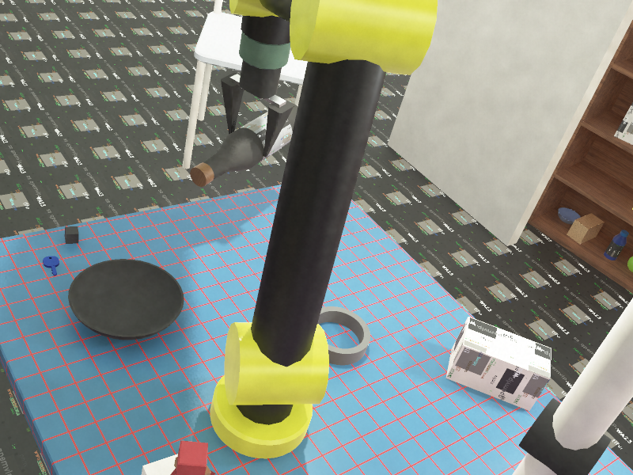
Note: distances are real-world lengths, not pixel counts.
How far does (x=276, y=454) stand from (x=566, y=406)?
34.9 cm

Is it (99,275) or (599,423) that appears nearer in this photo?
(599,423)

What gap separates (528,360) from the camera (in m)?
1.01

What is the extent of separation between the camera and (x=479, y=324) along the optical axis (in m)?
1.04

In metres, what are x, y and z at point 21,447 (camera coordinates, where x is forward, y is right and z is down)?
(1.598, -0.667, 0.475)

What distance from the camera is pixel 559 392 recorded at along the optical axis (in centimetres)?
215.8

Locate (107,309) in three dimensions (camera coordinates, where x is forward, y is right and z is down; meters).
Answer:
(0.987, -0.292, 0.101)

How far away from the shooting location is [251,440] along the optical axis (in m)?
0.84

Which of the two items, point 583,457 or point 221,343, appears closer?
point 583,457

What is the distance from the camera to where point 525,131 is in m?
2.55

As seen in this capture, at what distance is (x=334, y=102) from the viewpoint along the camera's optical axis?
0.64 m

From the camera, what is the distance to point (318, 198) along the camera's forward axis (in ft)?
2.26

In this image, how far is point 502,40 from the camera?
8.365 feet

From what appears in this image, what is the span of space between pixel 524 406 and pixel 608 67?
72.54 inches

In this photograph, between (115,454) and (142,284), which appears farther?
(142,284)

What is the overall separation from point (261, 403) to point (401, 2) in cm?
47.0

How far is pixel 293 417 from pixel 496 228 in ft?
6.64
